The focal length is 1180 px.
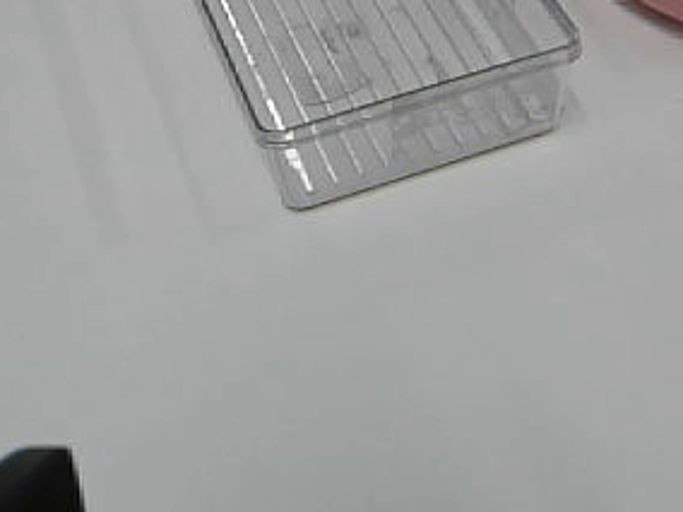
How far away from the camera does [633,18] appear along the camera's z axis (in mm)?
533

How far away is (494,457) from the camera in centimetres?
39.8

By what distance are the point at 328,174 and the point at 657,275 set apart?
0.134 m

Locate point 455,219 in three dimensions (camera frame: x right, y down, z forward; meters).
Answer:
(0.045, -0.014, 0.466)

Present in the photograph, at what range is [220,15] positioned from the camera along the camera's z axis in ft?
1.811

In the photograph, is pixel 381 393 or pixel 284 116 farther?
pixel 284 116

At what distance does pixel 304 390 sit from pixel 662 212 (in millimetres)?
158

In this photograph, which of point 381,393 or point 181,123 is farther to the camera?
point 181,123

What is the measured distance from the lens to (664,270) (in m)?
0.441

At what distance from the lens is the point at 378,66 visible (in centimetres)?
52.5

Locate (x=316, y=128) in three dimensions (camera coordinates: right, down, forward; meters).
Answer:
(-0.009, -0.047, 0.439)

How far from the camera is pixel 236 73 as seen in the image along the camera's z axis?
46.9 centimetres

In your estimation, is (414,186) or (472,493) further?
(414,186)

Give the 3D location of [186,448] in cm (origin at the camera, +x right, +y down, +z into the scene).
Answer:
(-5.1, 6.5, 41.3)

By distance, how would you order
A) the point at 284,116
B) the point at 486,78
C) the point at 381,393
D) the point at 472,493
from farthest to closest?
the point at 284,116, the point at 486,78, the point at 381,393, the point at 472,493

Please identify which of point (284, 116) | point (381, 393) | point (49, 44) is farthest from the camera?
point (49, 44)

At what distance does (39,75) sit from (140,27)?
0.163 ft

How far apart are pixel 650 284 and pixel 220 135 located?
0.190 meters

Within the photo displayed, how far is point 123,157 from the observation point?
502mm

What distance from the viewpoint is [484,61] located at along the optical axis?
1.713ft

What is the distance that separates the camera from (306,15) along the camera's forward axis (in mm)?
551

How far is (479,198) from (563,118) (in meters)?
0.059
